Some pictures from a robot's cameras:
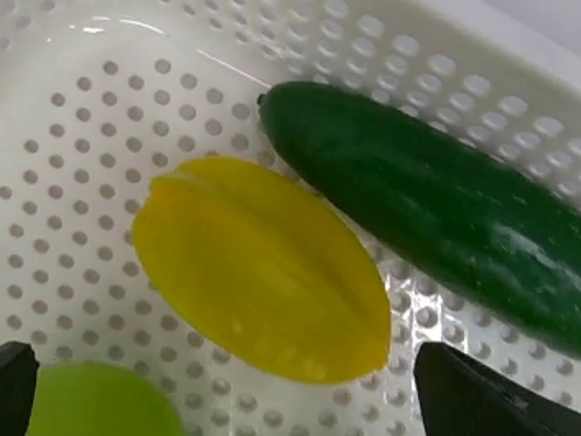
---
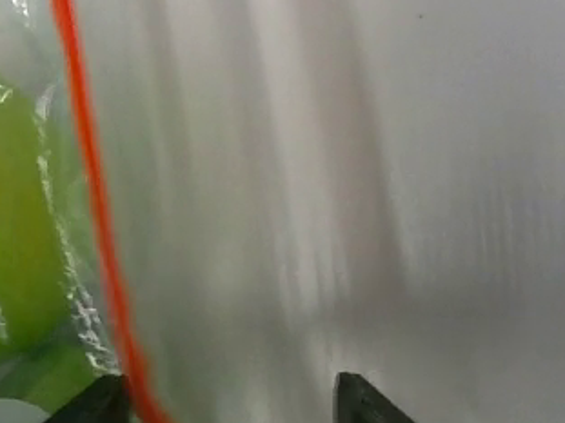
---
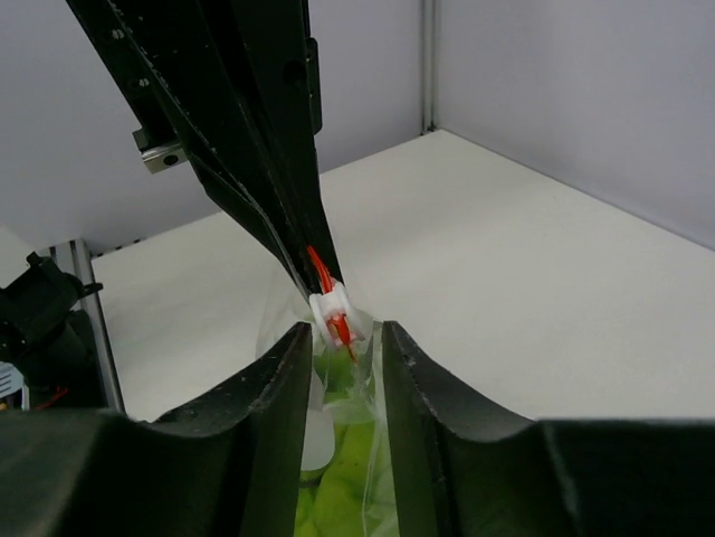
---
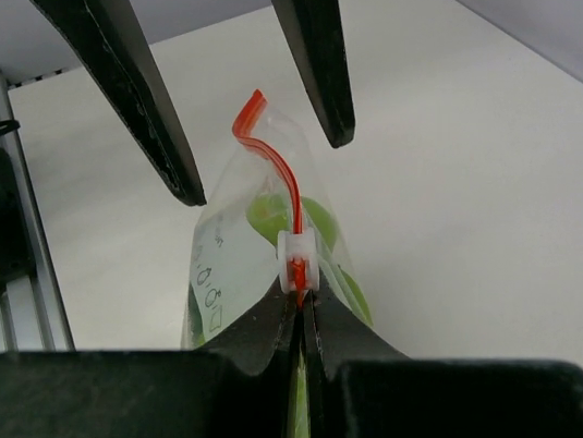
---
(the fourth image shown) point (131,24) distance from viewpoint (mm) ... 92
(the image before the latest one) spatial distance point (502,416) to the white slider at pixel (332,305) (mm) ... 87
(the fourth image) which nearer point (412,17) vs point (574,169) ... point (574,169)
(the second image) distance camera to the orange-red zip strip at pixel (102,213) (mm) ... 190
